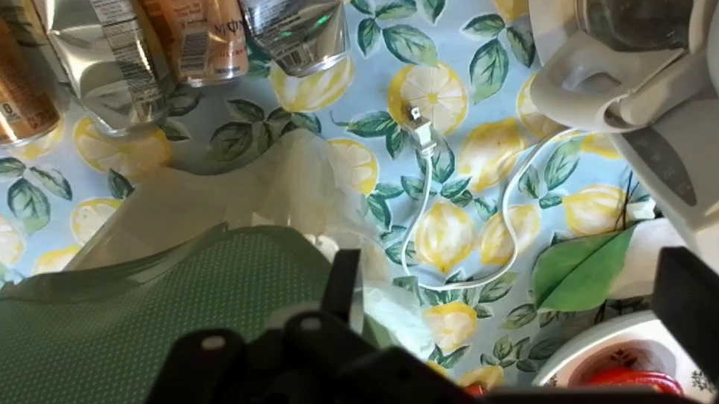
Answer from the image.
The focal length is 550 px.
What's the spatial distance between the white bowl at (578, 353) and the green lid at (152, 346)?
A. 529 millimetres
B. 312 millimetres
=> A
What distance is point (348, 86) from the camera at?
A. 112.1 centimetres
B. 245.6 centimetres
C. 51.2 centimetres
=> C
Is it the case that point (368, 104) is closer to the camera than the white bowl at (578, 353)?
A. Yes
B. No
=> A
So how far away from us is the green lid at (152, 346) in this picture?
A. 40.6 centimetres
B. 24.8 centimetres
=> B
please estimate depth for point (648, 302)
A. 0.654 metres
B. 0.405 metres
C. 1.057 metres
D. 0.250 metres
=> A
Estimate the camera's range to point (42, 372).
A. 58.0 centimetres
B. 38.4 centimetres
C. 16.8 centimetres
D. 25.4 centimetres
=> D
